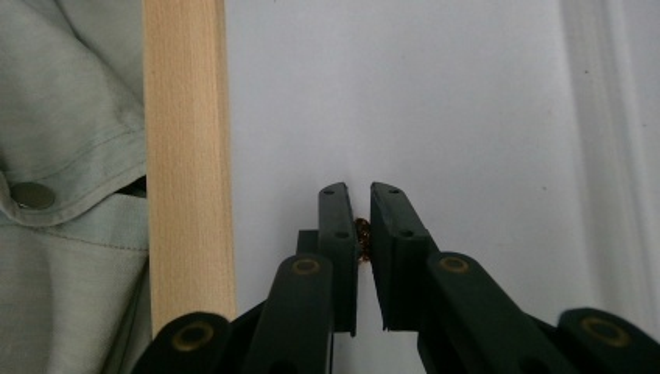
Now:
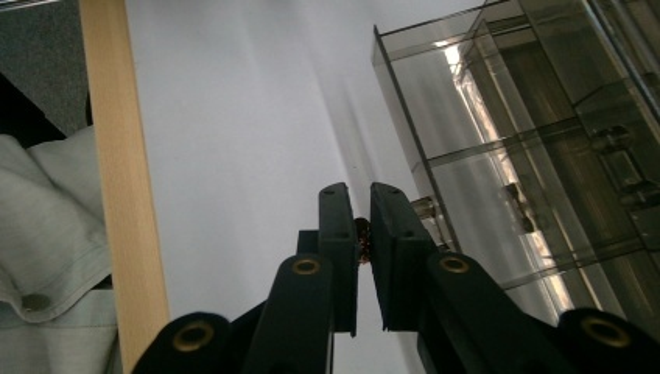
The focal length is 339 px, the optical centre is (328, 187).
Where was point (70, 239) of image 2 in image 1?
[92, 112]
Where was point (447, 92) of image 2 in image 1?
out of view
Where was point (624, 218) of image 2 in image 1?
out of view
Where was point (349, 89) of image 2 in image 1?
out of view
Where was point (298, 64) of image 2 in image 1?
out of view
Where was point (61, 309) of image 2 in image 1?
[70, 213]
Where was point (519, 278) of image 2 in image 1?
out of view
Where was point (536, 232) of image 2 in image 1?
out of view
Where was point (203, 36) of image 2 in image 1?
out of view
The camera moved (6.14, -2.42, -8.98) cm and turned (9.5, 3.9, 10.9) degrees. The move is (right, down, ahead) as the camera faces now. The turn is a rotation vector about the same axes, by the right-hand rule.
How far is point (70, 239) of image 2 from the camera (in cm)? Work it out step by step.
Same point in image 1: (92, 112)
Lens distortion: small
With the camera's turn undone = (92, 112) rotated by (-9.5, -3.9, -10.9) degrees = (54, 216)
Shift in y = 216 - 239 = -23 px
Pixels from centre = 216 - 187 = 29 px
Depth = (focal length * move down - pixels from centre * move ahead) / shift = (339 * (-2.42) - 29 * (-8.98)) / (-23) = (-820.38 - (-260.42)) / (-23) = -559.96 / (-23) = 24.3 cm
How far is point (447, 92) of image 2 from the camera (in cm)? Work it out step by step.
Same point in image 1: out of view, so can't triangulate
Estimated depth ≈ 24.2 cm
